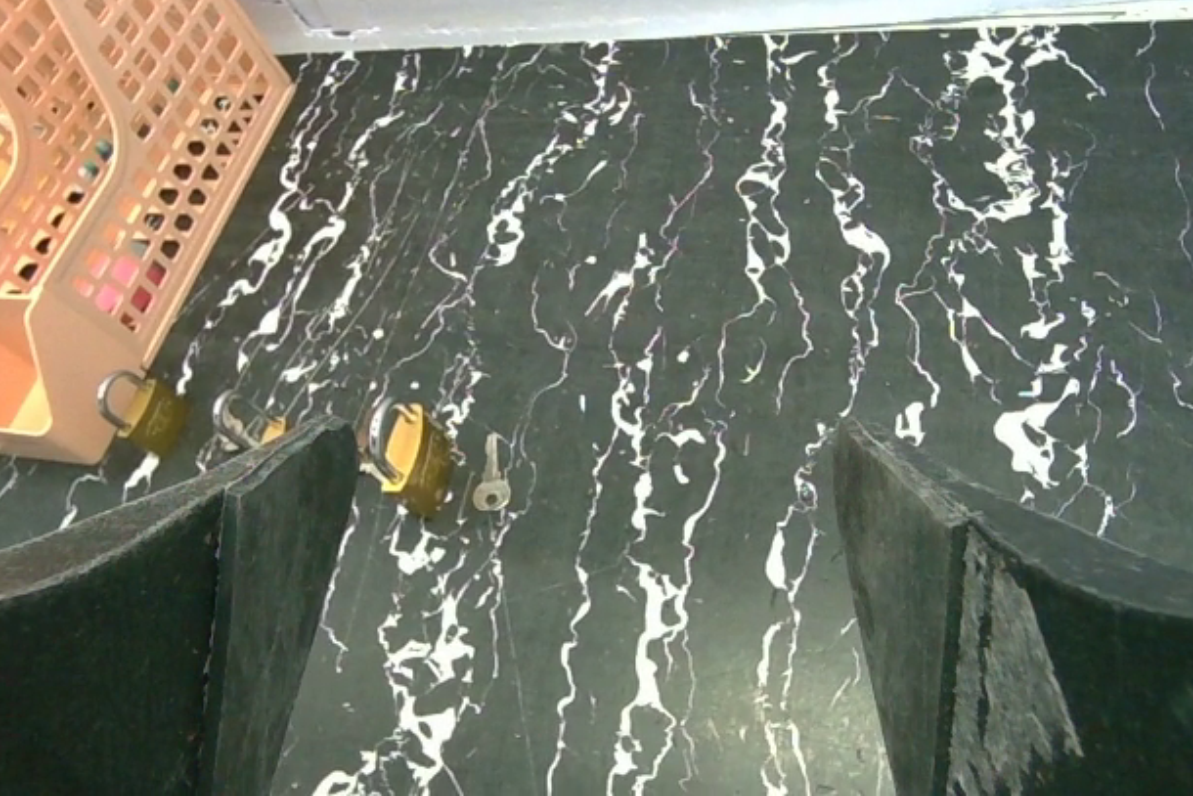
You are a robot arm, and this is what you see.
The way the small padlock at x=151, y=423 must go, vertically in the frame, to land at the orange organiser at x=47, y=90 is up.
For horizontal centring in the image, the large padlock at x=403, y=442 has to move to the right.
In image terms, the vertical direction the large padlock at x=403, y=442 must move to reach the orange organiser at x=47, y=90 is up.
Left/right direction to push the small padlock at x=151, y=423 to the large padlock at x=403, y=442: right.
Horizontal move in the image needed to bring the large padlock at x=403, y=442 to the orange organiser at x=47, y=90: left.
